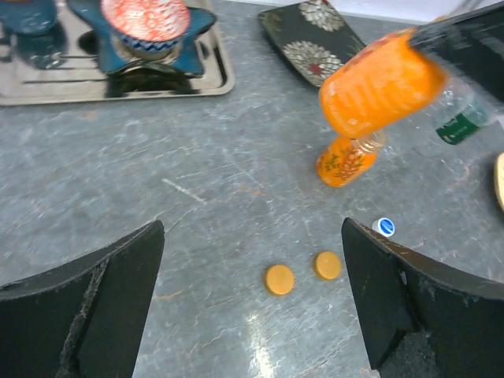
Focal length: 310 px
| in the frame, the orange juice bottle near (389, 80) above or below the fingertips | above |
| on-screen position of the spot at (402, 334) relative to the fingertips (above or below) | below |
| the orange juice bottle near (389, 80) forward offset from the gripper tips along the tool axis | 4.9 inches |
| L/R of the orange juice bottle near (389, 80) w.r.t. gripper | right |
